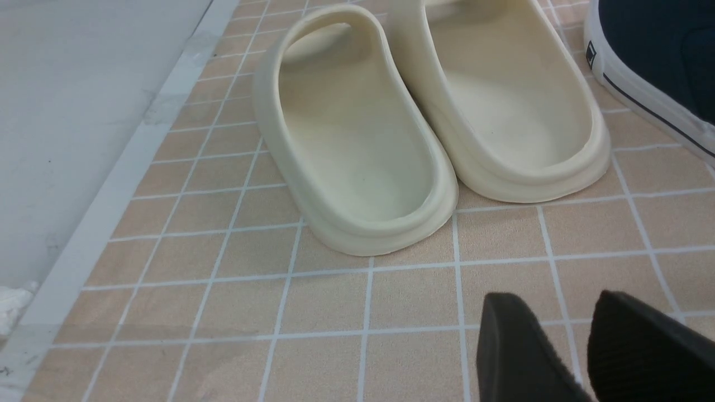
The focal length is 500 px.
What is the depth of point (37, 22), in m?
0.816
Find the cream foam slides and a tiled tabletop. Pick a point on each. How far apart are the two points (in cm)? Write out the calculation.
Cream foam slides: pixel (362, 144), depth ≈ 37.5 cm
Tiled tabletop: pixel (334, 290), depth ≈ 30.4 cm
Offset across the image ≈ 9.8 cm
Depth offset = 37.5 - 30.4 = 7.1 cm
Straight-line distance = √(offset across the image² + depth offset²) = √(9.8² + 7.1²) = 12.1 cm
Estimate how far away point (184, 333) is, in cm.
30.5
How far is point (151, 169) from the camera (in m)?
0.440
